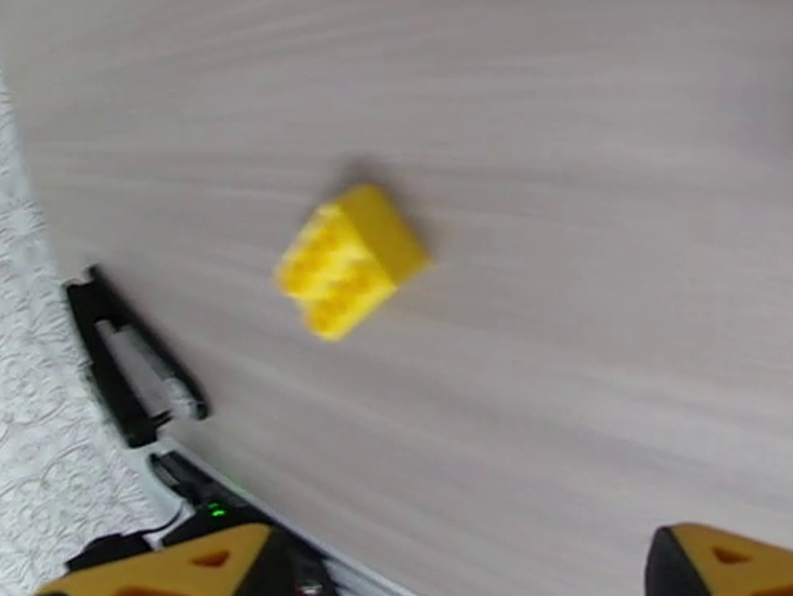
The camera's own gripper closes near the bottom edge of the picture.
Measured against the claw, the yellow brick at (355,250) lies left.
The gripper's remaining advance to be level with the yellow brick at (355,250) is 11 cm.
